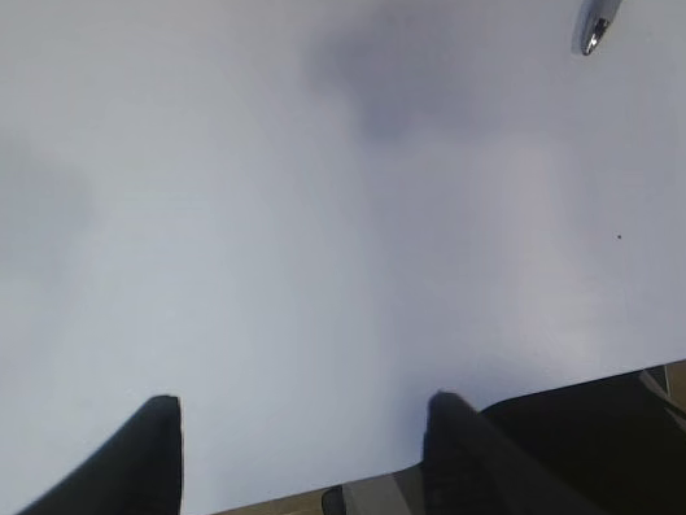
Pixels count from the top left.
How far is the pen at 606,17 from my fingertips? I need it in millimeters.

279 millimetres

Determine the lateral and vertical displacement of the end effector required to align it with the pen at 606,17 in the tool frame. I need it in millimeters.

145 millimetres to the right / 76 millimetres up

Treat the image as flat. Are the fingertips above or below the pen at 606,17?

below

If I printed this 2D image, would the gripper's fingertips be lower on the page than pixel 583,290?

yes

